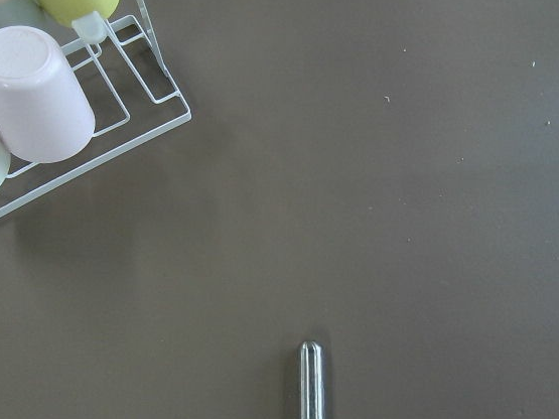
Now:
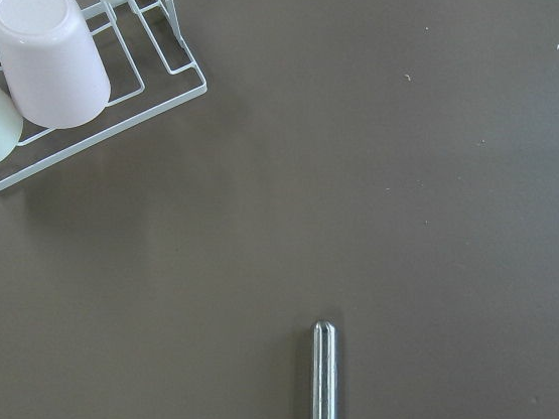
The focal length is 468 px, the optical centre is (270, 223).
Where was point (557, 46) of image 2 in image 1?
[533, 63]
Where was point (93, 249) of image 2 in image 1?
[82, 276]
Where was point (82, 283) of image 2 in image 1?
[72, 310]
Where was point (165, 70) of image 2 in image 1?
[149, 99]
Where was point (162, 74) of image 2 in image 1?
[147, 103]
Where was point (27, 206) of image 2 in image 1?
[18, 237]
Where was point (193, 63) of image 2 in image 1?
[177, 92]
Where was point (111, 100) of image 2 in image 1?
[96, 131]
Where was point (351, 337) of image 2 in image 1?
[337, 356]
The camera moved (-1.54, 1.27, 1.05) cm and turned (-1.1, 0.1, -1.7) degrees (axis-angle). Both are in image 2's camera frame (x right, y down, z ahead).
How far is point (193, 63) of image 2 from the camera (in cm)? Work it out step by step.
Match in image 1: (177, 92)
Lens distortion: small
Without the rotation = (177, 92) rotated by (1.1, -0.1, 1.7) degrees = (180, 79)
Disparity in y = 79 - 63 = 16 px
Pixels from centre = 79 - 223 = -144 px
Depth = (focal length * move down - pixels from centre * move ahead) / disparity = (468 * 1.27 - (-144) * 1.05) / 16 = (594.36 - (-151.2)) / 16 = 745.56 / 16 = 46.6 cm
